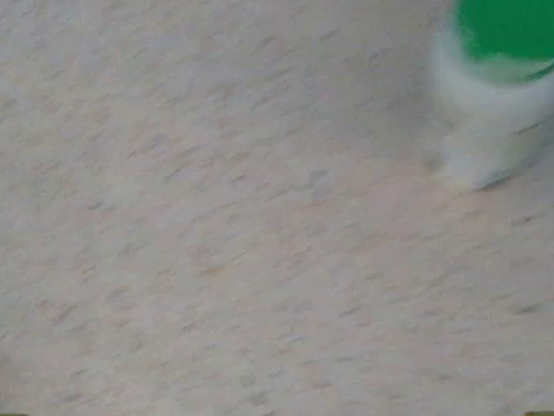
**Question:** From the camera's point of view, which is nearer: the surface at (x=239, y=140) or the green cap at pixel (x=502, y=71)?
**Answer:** The surface at (x=239, y=140) and the green cap at pixel (x=502, y=71) differ in depth, and the closer of them is the green cap at pixel (x=502, y=71).

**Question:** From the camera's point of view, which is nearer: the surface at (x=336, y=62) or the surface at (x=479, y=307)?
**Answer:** The surface at (x=336, y=62) and the surface at (x=479, y=307) differ in depth, and the closer of them is the surface at (x=479, y=307).

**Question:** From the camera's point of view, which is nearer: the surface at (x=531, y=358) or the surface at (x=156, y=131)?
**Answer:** The surface at (x=531, y=358) and the surface at (x=156, y=131) differ in depth, and the closer of them is the surface at (x=531, y=358).

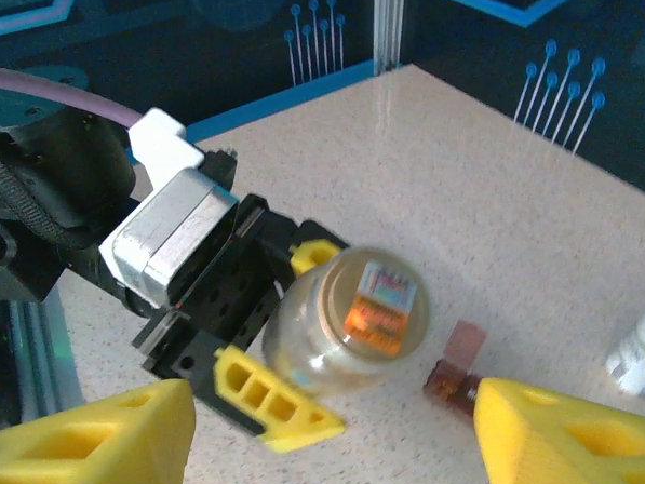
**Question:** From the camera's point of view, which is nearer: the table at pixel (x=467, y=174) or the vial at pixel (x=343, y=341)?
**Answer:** The table at pixel (x=467, y=174) and the vial at pixel (x=343, y=341) differ in depth, and the closer of them is the vial.

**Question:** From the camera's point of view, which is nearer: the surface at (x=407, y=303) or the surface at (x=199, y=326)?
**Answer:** The surface at (x=407, y=303) and the surface at (x=199, y=326) differ in depth, and the closer of them is the surface at (x=407, y=303).

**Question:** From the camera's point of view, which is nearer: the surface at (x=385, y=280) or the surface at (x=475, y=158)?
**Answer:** The surface at (x=385, y=280) and the surface at (x=475, y=158) differ in depth, and the closer of them is the surface at (x=385, y=280).

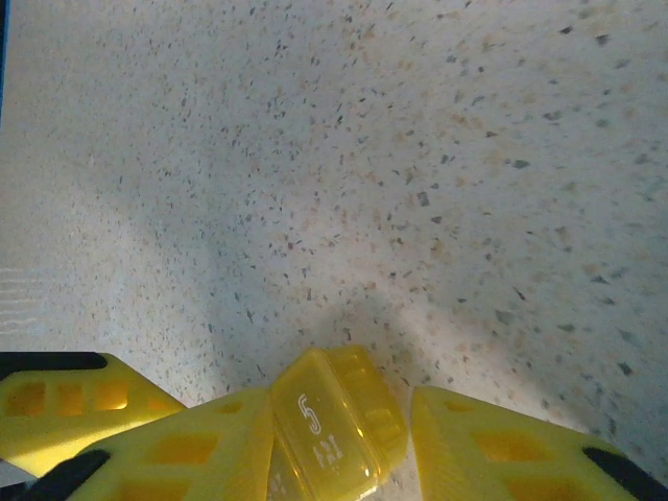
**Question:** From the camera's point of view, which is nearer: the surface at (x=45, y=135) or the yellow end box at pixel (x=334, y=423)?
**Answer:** The surface at (x=45, y=135) and the yellow end box at pixel (x=334, y=423) differ in depth, and the closer of them is the yellow end box at pixel (x=334, y=423).

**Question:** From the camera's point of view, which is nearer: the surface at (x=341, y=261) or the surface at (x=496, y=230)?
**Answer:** The surface at (x=341, y=261) and the surface at (x=496, y=230) differ in depth, and the closer of them is the surface at (x=496, y=230).

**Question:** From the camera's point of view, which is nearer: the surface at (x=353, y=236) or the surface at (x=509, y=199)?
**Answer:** The surface at (x=353, y=236) and the surface at (x=509, y=199) differ in depth, and the closer of them is the surface at (x=509, y=199).

